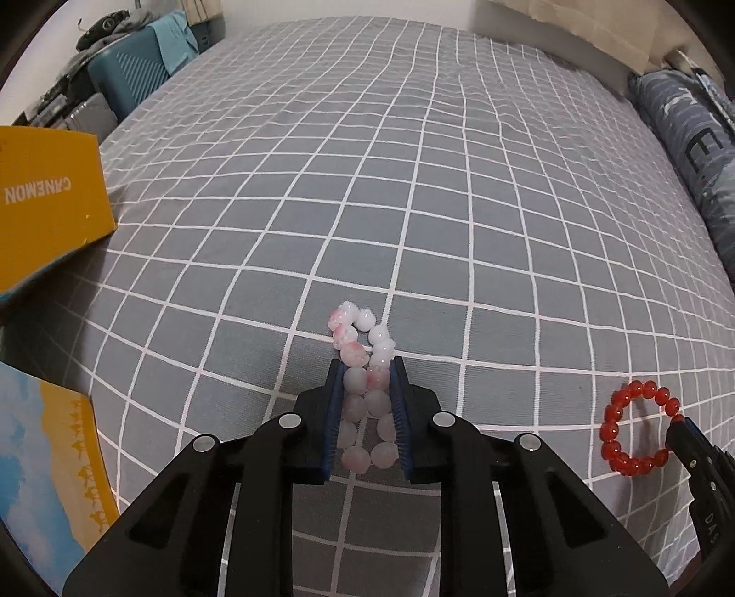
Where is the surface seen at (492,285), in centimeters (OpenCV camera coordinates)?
(8.5, -1.1, 17.6)

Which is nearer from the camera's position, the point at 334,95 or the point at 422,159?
the point at 422,159

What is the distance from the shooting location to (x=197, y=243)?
0.193 metres

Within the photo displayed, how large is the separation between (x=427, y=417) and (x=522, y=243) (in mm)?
176

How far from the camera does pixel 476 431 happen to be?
7.1 cm

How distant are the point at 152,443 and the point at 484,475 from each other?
17.6 centimetres

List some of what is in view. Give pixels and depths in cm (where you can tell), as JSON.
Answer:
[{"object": "box", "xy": [48, 202]}, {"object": "grey checked bedspread", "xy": [413, 183], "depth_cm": 22.6}, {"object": "pink bracelet", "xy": [364, 381]}]

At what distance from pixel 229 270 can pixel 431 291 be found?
13.6 centimetres

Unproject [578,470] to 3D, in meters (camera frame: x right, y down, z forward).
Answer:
(0.131, 0.103, 0.112)

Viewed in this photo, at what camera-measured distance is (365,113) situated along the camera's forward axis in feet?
0.985

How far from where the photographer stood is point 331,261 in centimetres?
18.3

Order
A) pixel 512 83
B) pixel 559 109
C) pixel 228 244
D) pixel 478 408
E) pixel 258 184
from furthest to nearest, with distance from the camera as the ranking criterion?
pixel 512 83, pixel 559 109, pixel 258 184, pixel 228 244, pixel 478 408

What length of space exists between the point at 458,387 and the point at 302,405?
91mm

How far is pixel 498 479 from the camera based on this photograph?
0.207 ft

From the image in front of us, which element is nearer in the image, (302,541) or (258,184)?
(302,541)

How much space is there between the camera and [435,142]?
266 mm

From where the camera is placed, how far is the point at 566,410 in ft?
0.436

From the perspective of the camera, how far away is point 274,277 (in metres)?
0.176
